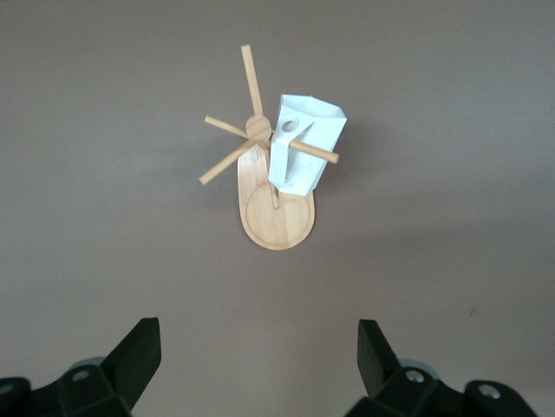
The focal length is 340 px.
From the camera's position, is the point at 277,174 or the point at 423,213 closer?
the point at 277,174

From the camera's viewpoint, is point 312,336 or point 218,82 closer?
point 218,82

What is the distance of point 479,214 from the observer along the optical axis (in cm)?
62.8

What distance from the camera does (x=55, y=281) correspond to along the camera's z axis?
2.170 feet

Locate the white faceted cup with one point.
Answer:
(303,156)

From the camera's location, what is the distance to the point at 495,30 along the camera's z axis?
593 mm

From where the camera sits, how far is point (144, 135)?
626mm

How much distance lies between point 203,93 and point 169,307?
1.363 feet

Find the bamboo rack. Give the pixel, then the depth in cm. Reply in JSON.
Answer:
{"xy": [277, 221], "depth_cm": 62.8}

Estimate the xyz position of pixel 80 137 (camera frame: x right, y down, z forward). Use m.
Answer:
(-0.377, -0.140, 0.629)

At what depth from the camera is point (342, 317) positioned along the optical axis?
65.7 cm

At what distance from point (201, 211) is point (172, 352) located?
0.961 feet

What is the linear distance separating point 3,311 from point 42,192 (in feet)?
0.848

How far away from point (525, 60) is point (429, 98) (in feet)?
0.592

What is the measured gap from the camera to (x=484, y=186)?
24.52 inches

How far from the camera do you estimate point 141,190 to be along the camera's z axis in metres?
0.638

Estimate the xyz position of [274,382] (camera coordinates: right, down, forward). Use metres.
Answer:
(-0.012, 0.344, 0.676)

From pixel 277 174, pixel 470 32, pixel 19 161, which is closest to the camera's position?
pixel 277 174

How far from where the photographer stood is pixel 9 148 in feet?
2.079
